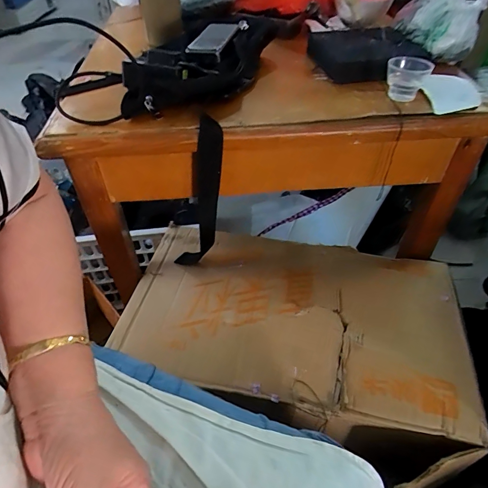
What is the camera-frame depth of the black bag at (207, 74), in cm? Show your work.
Edge pixels: (122, 69), (298, 31)
Physical span across the view ~ 27.0 cm
Span in pixels = sqrt((298 - 122)**2 + (69 - 31)**2) = 180 px
Focal length ~ 360 px
Depth = focal length * physical span / span in pixels = 360 * 27.0 / 180 = 54.0 cm
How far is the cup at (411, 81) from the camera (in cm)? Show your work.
Edge pixels: (387, 67), (434, 67)
Physical span across the view ~ 6.5 cm
Span in pixels = 434 - 387 = 47 px
Depth = focal length * physical span / span in pixels = 360 * 6.5 / 47 = 49.8 cm
